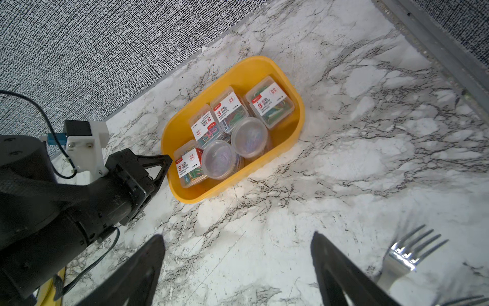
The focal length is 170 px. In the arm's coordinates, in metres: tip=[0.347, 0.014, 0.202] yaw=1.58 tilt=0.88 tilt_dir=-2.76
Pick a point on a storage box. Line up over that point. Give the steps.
Storage box: at (201, 197)
Where the gripper would land: (290, 226)
Gap right in the picture ≈ -0.124 m
Gap up in the picture ≈ 0.038 m
Picture right, in the arm's axes = (cos(yaw), sin(yaw)) = (cos(1.58), sin(1.58)) = (-0.009, 1.000)
Picture up, in the arm's axes = (-sin(yaw), cos(yaw)) = (-1.000, -0.009)
Move = gap right × picture right + gap up × picture up = -0.124 × (-0.009, 1.000) + 0.038 × (-1.000, -0.009) = (-0.037, -0.124) m
Goal = tip + move = (0.347, 0.014) + (-0.037, -0.124) = (0.310, -0.110) m
Distance to move = √((-0.037)² + (-0.124)²) = 0.129 m
Lined up before the move (within 0.02 m)? 0.129 ≥ 0.02, so no
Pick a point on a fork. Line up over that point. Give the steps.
Fork: at (407, 252)
Where the gripper would land: (290, 226)
Gap right in the picture ≈ 0.134 m
Gap up in the picture ≈ -0.022 m
Picture right, in the arm's axes = (cos(yaw), sin(yaw)) = (cos(1.58), sin(1.58)) = (-0.009, 1.000)
Picture up, in the arm's axes = (-sin(yaw), cos(yaw)) = (-1.000, -0.009)
Move = gap right × picture right + gap up × picture up = 0.134 × (-0.009, 1.000) + (-0.022) × (-1.000, -0.009) = (0.021, 0.134) m
Goal = tip + move = (0.347, 0.014) + (0.021, 0.134) = (0.368, 0.148) m
Distance to move = √(0.021² + 0.134²) = 0.136 m
Lined up before the move (within 0.02 m)? 0.136 ≥ 0.02, so no
